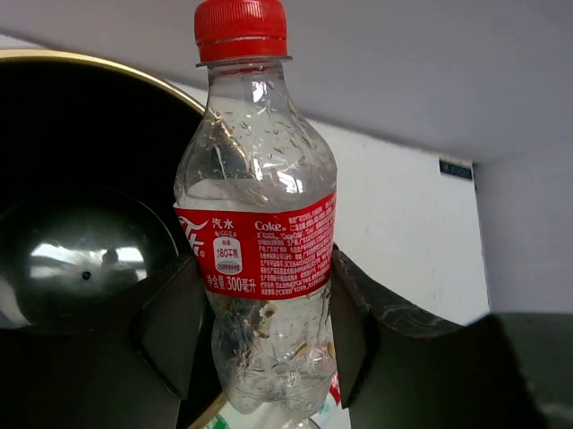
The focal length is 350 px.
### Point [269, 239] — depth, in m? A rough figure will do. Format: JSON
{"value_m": 0.11}

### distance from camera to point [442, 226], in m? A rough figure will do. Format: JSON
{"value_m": 0.71}

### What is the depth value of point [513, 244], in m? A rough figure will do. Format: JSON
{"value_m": 0.76}

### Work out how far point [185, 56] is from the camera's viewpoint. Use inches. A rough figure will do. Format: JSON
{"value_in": 18}

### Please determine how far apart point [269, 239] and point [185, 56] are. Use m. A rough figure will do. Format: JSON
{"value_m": 0.42}

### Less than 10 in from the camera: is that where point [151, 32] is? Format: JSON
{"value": false}

